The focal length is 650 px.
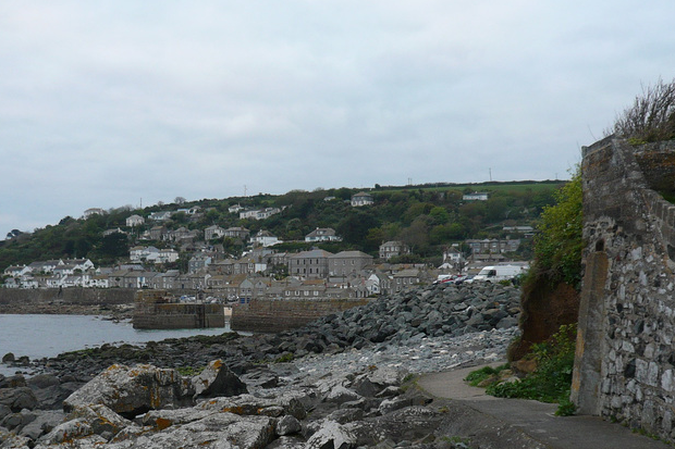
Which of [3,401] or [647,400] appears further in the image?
[3,401]

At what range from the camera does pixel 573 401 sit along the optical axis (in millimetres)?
9024

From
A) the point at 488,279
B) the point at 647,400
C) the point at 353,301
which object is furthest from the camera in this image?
the point at 353,301

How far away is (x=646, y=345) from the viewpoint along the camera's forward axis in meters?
7.63

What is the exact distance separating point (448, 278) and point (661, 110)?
3743cm

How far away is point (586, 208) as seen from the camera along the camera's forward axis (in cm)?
981

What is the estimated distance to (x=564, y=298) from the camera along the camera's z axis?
12.5m

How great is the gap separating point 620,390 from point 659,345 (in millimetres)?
1073

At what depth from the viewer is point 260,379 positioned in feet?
69.4

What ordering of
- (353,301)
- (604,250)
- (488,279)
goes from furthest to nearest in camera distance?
(353,301) → (488,279) → (604,250)

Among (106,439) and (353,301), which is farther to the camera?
(353,301)

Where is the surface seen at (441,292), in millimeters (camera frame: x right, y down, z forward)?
(4787, 3265, 31097)

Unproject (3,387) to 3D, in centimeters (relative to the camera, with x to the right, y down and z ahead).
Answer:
(-1082, 529, 1992)

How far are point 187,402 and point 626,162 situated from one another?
31.2 feet

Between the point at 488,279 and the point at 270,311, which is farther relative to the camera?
the point at 270,311

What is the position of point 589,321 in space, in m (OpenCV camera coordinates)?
(3.31, 1.31, 9.00)

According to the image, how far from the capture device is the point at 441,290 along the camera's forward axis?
3191 cm

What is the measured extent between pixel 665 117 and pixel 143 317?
56.0 metres

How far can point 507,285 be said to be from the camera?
104 feet

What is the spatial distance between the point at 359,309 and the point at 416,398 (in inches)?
1070

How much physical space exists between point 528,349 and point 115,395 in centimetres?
805

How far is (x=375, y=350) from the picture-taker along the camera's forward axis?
76.4 ft

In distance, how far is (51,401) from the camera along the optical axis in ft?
59.1
